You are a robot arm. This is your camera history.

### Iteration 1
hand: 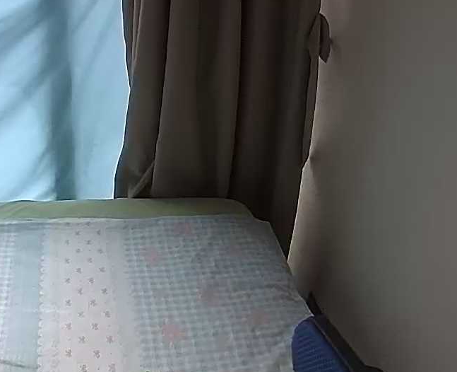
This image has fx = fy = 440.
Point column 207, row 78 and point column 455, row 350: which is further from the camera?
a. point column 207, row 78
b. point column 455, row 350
a.
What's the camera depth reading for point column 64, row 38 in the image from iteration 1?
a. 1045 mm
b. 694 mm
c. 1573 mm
a.

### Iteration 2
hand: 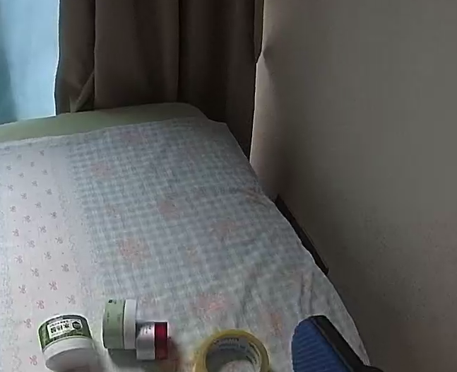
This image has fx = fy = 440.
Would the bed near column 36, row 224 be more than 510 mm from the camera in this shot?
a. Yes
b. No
a.
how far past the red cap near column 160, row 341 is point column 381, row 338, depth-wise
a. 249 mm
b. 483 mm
a.
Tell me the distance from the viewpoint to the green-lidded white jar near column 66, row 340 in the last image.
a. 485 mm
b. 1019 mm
a.
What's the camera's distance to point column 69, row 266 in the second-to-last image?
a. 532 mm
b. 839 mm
b.
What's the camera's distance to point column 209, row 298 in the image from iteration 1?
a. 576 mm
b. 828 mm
b.
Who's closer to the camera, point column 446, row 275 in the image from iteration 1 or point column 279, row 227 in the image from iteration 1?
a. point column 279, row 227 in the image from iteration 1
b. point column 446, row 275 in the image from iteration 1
b.
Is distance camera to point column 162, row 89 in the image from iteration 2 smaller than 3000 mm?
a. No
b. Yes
b.
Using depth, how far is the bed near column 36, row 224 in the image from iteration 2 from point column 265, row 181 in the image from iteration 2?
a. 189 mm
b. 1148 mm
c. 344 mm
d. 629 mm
d.
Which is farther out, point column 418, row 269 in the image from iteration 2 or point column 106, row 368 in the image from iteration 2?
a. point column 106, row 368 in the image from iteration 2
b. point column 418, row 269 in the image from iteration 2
b.
